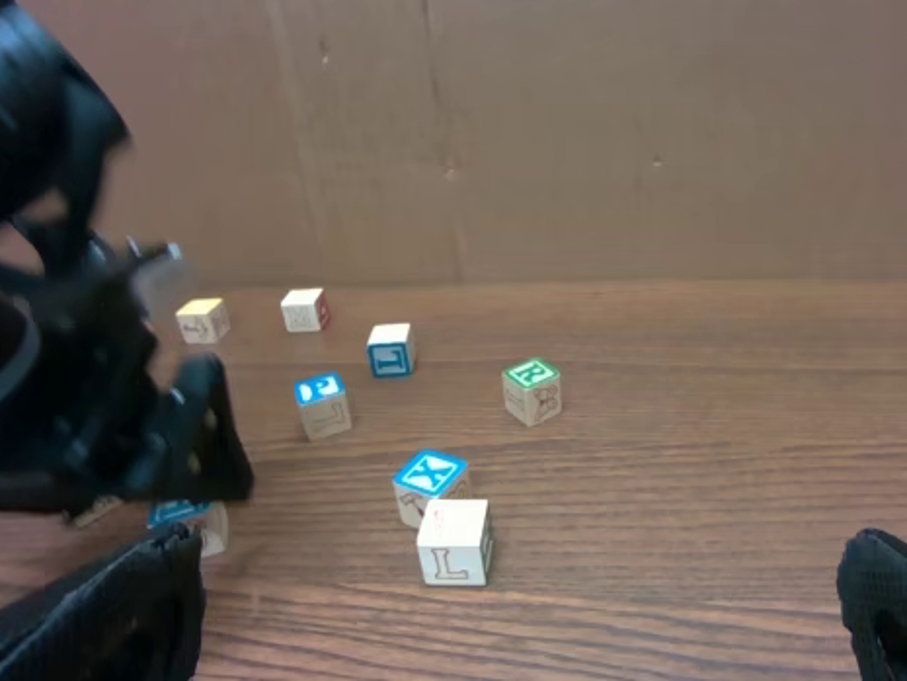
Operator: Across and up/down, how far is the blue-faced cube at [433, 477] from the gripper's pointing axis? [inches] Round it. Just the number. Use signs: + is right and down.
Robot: (-2, 5)
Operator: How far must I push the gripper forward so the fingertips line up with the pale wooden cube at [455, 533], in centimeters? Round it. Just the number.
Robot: 16
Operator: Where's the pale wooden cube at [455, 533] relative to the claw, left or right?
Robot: left
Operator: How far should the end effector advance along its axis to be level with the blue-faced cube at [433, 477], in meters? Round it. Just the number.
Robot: 0.20
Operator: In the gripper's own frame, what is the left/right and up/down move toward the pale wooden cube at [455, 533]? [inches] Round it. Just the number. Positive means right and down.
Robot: (-2, 6)
